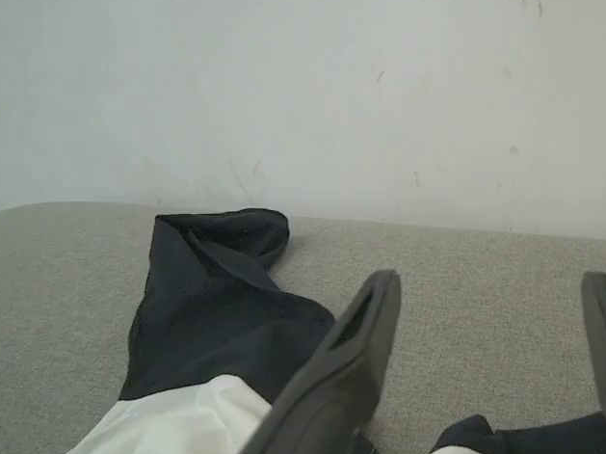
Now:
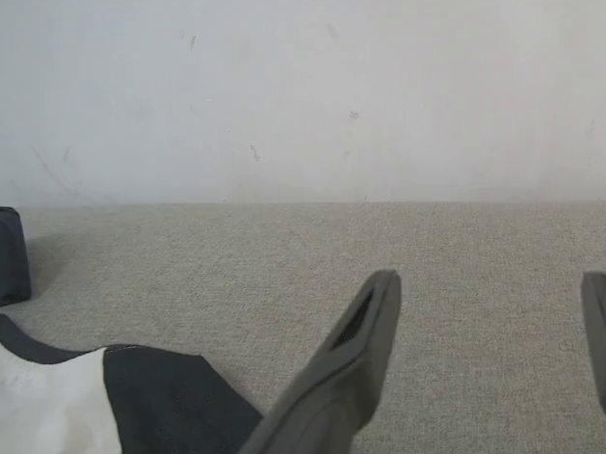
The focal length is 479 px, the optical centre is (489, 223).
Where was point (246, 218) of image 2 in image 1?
[416, 239]
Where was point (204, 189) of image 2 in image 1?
[366, 208]
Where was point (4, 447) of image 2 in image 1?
[225, 430]
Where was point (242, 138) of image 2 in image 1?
[407, 164]
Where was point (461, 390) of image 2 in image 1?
out of view
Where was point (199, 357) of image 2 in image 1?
hidden
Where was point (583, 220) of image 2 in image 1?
out of view
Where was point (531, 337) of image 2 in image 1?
out of view
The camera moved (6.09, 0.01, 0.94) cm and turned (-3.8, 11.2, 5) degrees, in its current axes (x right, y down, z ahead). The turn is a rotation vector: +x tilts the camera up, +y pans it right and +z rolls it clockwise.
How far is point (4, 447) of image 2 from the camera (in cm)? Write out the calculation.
Match in image 1: (225, 430)
Lens distortion: too large to triangulate
Estimated depth ≈ 23.8 cm
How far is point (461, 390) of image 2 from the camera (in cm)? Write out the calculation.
Match in image 1: out of view, so can't triangulate
Estimated depth ≈ 27.8 cm
